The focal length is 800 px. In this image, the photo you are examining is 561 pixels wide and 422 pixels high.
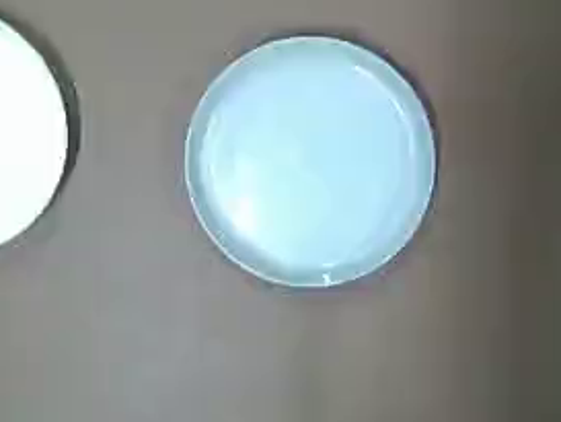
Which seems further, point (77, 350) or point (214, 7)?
point (77, 350)

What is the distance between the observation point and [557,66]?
1.913 feet

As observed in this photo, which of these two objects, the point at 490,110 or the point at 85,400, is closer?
the point at 490,110

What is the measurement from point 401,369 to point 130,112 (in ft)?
0.942

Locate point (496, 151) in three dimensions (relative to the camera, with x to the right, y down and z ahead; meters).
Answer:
(0.164, -0.045, 0.594)

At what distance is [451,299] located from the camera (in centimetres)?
61.1

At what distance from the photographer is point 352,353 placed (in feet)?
2.041

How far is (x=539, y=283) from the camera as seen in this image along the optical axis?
605 millimetres

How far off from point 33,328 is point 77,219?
0.307ft

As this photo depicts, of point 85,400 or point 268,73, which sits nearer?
point 268,73

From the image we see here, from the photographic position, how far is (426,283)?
61.1 cm

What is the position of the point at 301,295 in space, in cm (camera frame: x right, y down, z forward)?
(1.7, 6.5, 61.9)

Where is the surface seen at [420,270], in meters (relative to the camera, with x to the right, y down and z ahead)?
(0.108, 0.046, 0.610)

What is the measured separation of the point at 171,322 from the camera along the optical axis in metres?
0.629

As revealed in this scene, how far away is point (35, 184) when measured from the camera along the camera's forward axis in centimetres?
60.6

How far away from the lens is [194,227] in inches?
24.32

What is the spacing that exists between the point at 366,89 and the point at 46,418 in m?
0.361

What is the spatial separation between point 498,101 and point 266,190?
0.187 meters

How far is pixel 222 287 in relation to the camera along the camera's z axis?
24.49 inches

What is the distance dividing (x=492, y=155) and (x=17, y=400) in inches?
16.43

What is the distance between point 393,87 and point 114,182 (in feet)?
0.731
